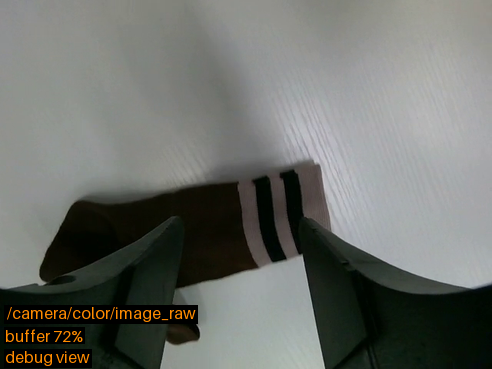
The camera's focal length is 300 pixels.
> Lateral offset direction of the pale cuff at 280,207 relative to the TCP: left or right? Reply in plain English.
The pale cuff at 280,207? right.
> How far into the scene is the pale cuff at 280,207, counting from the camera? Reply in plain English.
Approximately 21.3 centimeters.
